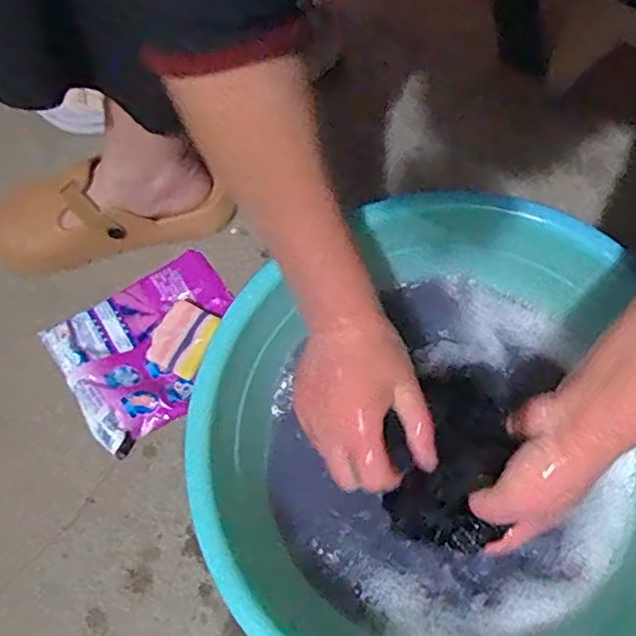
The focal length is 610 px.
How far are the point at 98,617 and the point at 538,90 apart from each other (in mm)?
699

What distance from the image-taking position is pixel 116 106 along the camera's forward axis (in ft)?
1.723

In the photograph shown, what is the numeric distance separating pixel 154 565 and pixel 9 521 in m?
0.147

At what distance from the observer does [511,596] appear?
453mm

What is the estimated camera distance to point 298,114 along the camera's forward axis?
0.362 metres

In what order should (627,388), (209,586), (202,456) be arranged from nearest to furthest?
(627,388)
(202,456)
(209,586)

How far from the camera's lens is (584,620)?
417 mm

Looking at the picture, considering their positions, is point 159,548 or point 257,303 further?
point 159,548

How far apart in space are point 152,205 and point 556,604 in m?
0.517

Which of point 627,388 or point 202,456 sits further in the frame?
point 202,456

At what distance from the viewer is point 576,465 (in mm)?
365

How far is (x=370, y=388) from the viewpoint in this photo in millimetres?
406

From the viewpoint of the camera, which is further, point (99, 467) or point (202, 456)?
point (99, 467)

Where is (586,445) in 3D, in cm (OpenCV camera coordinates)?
(16.3, 7.7, 35.9)

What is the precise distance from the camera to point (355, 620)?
455mm

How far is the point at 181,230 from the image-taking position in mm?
666

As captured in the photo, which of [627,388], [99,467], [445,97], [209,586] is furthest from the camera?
[445,97]

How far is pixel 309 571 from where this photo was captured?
0.479 m

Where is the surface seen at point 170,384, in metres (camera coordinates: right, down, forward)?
(-0.144, 0.065, 0.605)

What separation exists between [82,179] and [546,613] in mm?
559

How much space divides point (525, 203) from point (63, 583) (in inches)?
20.36

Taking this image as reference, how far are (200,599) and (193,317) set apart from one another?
0.265 meters

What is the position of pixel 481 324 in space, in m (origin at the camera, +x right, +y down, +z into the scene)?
(0.147, 0.006, 0.539)
